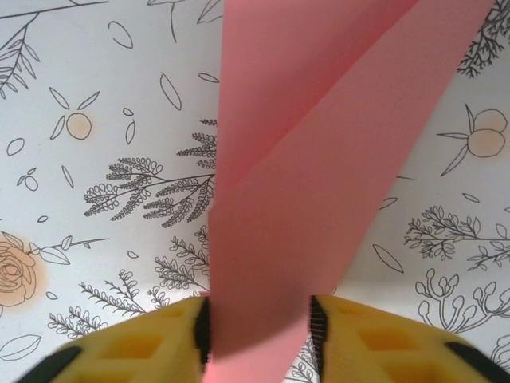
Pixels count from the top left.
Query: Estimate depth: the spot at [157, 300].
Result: Roughly 11.4 centimetres.
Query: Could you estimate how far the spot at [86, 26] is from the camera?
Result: Roughly 10.2 centimetres.
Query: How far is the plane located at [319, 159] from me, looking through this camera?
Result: Roughly 9.5 centimetres.
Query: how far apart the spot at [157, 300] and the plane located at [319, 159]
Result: Roughly 7.7 centimetres.
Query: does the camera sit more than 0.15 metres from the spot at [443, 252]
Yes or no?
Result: No.
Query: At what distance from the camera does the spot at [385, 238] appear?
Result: Roughly 10.4 centimetres.
